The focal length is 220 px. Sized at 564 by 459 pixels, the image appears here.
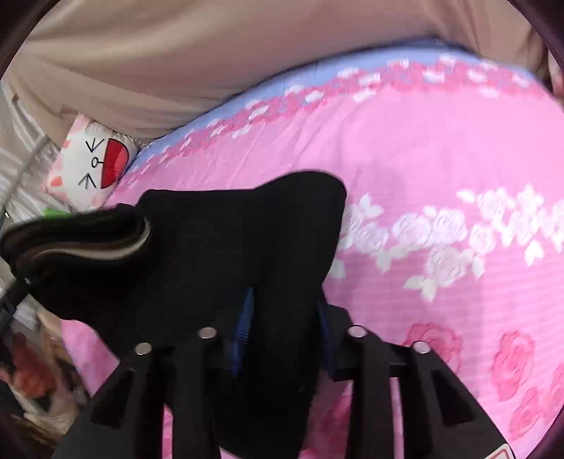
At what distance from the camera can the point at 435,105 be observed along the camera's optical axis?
0.552 feet

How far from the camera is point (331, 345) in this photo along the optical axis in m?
0.072

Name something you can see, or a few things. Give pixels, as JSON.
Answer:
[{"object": "pants", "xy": [229, 247]}]

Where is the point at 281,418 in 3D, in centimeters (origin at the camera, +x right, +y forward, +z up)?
(0.0, 8.6, -9.5)

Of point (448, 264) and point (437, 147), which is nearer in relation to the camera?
point (448, 264)

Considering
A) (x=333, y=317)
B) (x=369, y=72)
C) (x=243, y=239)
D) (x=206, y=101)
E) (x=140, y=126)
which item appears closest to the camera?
(x=333, y=317)

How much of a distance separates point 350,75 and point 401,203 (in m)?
0.284

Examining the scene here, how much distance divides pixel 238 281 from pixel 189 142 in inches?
16.61

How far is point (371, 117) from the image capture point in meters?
0.199

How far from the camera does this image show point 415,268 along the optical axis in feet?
0.358

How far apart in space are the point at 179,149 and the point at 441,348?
541 mm

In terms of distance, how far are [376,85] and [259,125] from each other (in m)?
0.187

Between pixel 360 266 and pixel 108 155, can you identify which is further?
pixel 108 155

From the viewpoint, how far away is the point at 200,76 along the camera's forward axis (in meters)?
0.352

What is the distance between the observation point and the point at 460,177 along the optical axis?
0.119 metres

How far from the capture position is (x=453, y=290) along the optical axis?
0.092m

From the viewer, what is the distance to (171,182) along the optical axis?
34.2 centimetres

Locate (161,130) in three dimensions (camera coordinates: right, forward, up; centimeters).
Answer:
(-39.3, 56.7, 34.8)
